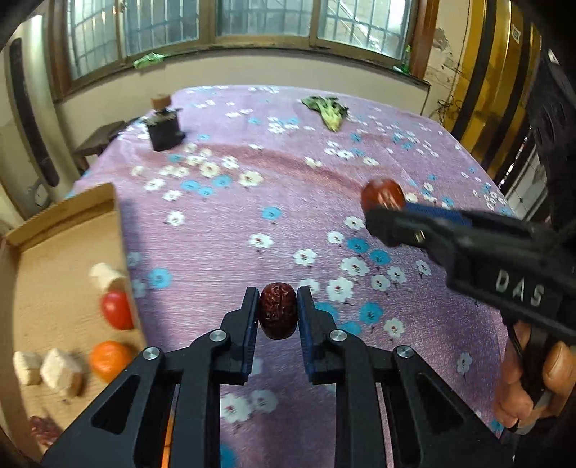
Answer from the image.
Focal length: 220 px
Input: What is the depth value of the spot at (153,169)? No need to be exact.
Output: 28 cm
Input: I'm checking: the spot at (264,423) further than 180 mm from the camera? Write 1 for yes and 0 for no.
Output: 0
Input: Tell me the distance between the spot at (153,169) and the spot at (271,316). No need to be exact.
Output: 28 cm
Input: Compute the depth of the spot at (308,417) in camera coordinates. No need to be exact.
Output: 12 cm
